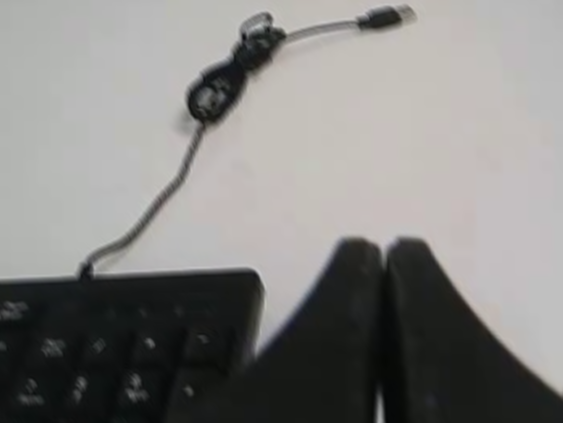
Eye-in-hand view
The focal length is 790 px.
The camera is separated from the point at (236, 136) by 454mm.
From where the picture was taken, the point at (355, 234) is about 375mm away.
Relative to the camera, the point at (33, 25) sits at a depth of 607mm.
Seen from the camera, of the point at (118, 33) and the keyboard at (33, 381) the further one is the point at (118, 33).
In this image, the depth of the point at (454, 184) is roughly 391mm.
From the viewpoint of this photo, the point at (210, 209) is 407mm away.
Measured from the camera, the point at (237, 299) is 324mm away.
